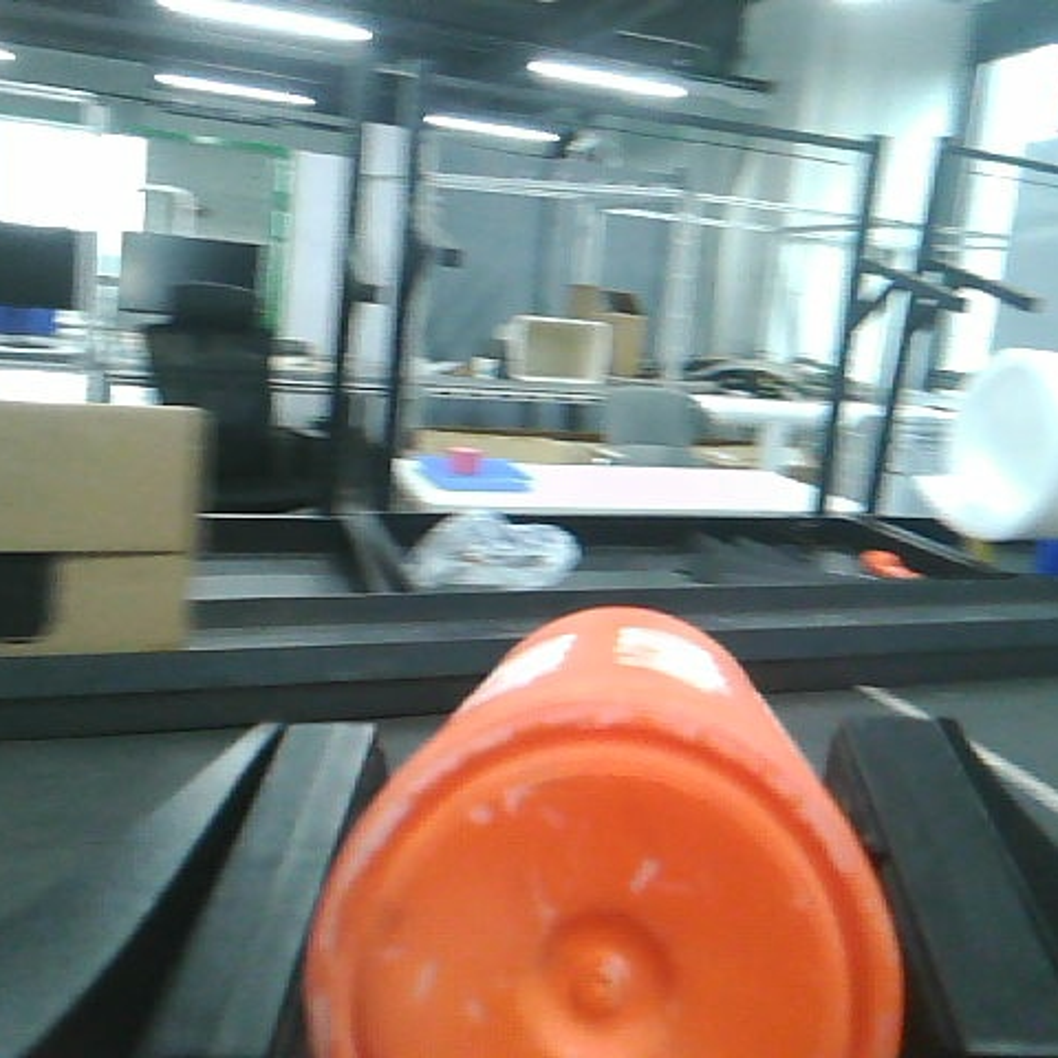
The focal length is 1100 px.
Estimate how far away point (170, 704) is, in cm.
92.8
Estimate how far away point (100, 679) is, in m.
0.905
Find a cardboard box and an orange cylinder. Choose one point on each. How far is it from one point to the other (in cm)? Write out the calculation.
Cardboard box: at (51, 512), depth: about 89.0 cm
Orange cylinder: at (609, 869), depth: about 8.7 cm
Difference across the image: about 42.9 cm
Depth difference = 89.0 - 8.7 = 80.3 cm
Total distance = sqrt(difference across the image^2 + depth difference^2) = sqrt(42.9^2 + 80.3^2) = 91.0 cm
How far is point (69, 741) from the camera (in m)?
0.942
